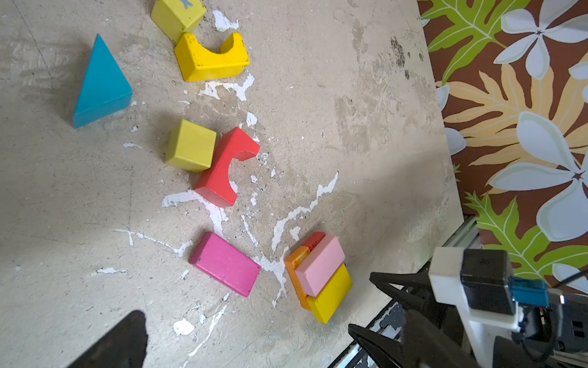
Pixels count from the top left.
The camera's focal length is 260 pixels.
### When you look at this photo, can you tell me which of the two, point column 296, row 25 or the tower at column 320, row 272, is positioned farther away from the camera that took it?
point column 296, row 25

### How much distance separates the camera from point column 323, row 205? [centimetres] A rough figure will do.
approx. 33 centimeters

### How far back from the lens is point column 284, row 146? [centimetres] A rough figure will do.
approx. 30 centimeters

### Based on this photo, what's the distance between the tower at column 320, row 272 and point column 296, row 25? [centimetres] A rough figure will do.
approx. 29 centimeters

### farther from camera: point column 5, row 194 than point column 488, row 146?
no

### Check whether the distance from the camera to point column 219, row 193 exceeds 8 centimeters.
yes

